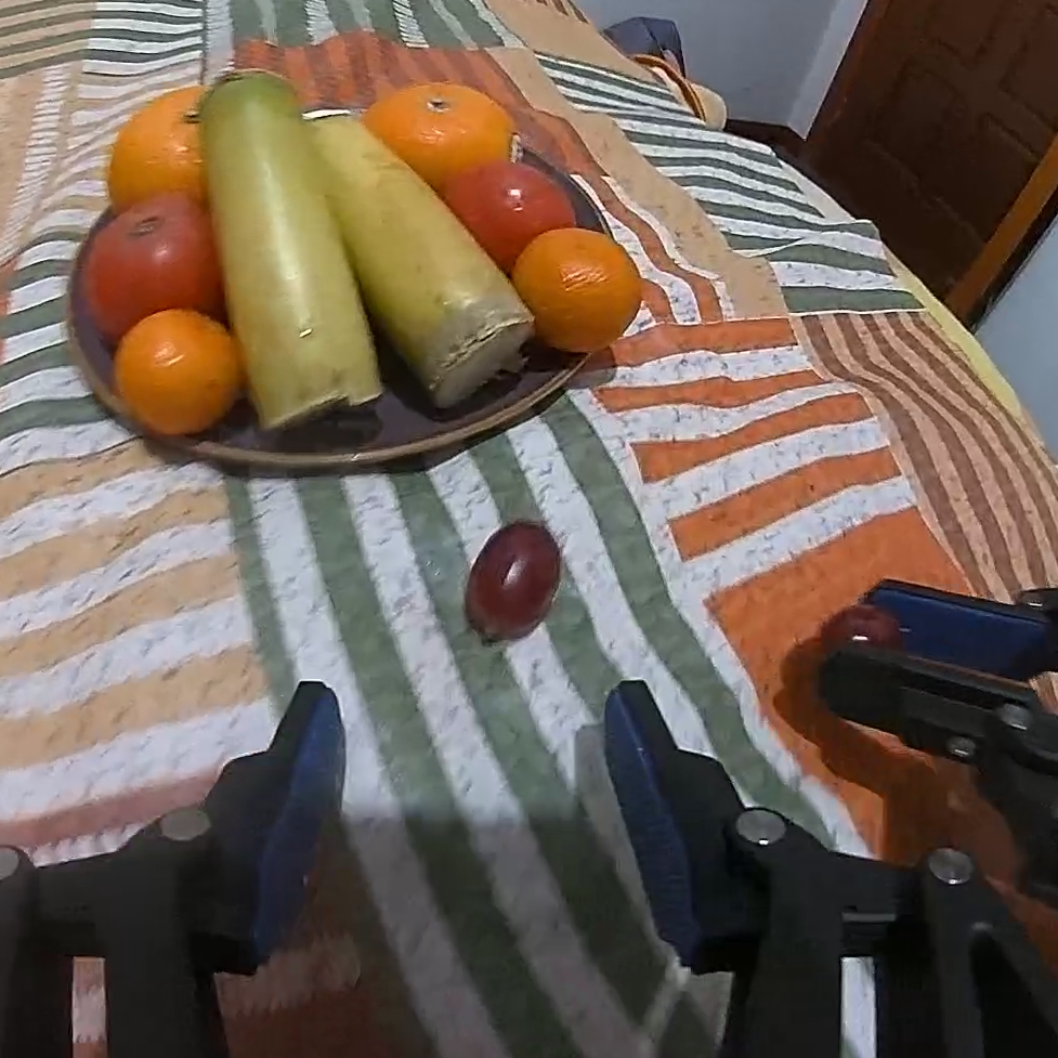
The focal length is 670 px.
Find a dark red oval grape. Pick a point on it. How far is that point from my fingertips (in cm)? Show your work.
Where the fingertips would meet: at (475, 701), depth ~ 13.1 cm
Dark red oval grape: at (513, 567), depth ~ 14.9 cm
Ahead = object depth - fingertip depth = 14.9 - 13.1 = 1.8 cm
Right of the fingertips ~ 0.8 cm
Down from the fingertips ~ -2.6 cm
Total distance = sqrt(ahead**2 + right**2 + down**2) = sqrt(1.8**2 + 0.8**2 + (-2.6)**2) = 3.3 cm
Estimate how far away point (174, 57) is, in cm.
29.6
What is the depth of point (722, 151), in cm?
33.1
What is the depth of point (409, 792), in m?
0.131
